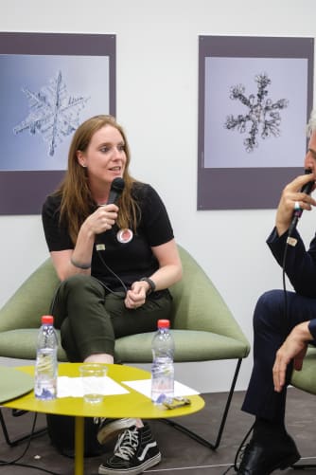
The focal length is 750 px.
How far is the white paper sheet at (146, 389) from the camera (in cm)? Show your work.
Opposite edges: (123, 382), (199, 393)
True size ≈ 24.0 cm
Size in pixels = √((199 − 123)² + (393 − 382)²) = 77 px
Depth = focal length × true size / size in pixels = 750 × 24.0 / 77 = 233.8 cm
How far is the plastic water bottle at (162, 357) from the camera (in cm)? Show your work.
Opposite edges: (163, 319), (162, 404)
True size ≈ 24.9 cm
Size in pixels = √((163 − 162)² + (404 − 319)²) = 85 px
Depth = focal length × true size / size in pixels = 750 × 24.9 / 85 = 219.7 cm
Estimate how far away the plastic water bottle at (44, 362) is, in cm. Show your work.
Opposite edges: (47, 315), (45, 400)
True size ≈ 25.3 cm
Size in pixels = √((47 − 45)² + (400 − 315)²) = 85 px
Depth = focal length × true size / size in pixels = 750 × 25.3 / 85 = 223.2 cm
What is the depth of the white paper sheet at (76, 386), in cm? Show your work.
Opposite edges: (57, 390), (128, 390)
True size ≈ 22.0 cm
Size in pixels = 128 − 57 = 71 px
Depth = focal length × true size / size in pixels = 750 × 22.0 / 71 = 232.4 cm
